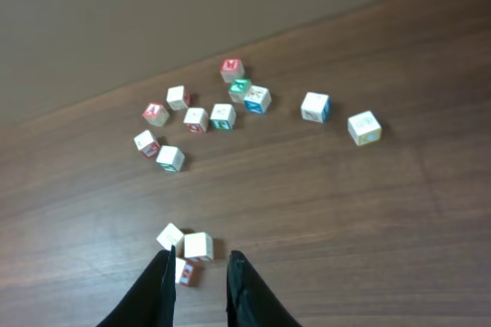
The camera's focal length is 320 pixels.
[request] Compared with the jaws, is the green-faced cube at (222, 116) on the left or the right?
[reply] right
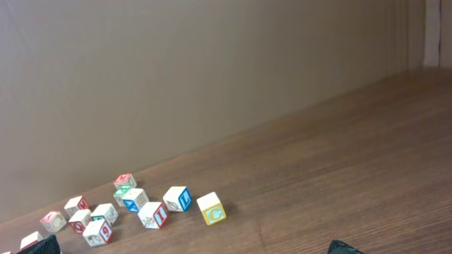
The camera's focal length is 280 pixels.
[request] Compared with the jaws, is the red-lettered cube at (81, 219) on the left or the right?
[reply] left
